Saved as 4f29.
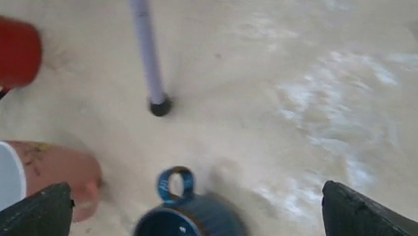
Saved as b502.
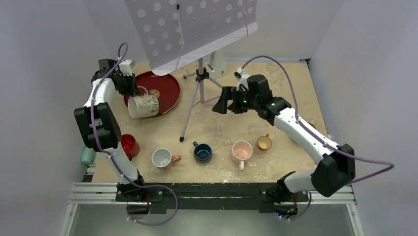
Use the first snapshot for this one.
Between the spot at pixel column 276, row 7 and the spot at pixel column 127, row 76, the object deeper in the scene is the spot at pixel column 127, row 76.
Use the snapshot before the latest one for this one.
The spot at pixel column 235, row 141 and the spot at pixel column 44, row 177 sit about 17.5 centimetres from each other.
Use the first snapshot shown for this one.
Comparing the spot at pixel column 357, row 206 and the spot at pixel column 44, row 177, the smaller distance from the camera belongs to the spot at pixel column 357, row 206.
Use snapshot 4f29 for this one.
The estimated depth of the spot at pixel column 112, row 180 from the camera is 45.6 centimetres.
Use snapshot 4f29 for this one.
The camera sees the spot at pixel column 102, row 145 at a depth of 46.5 centimetres.
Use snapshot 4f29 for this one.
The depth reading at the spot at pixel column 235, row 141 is 37.6 centimetres.
